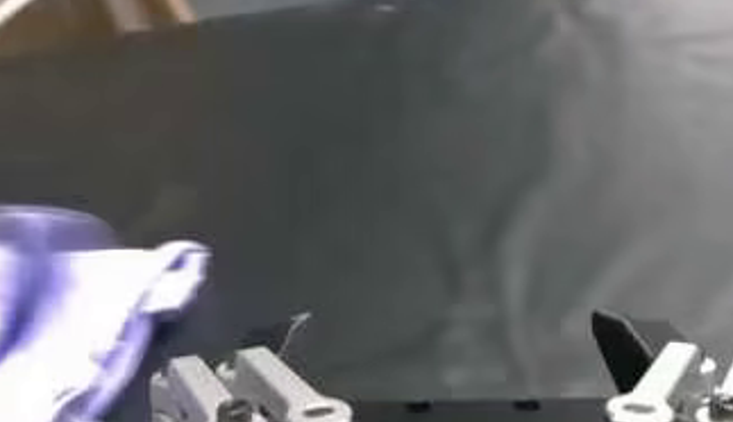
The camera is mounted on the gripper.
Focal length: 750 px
how about the spot at [171, 264], is it farther than 70 cm from the camera
a: Yes
b: No
Answer:
b: No
how about the spot at [155, 71], is it farther than 84 cm from the camera
a: No
b: Yes
Answer:
a: No
how about the spot at [32, 94], is it farther than 100 cm from the camera
a: Yes
b: No
Answer:
b: No
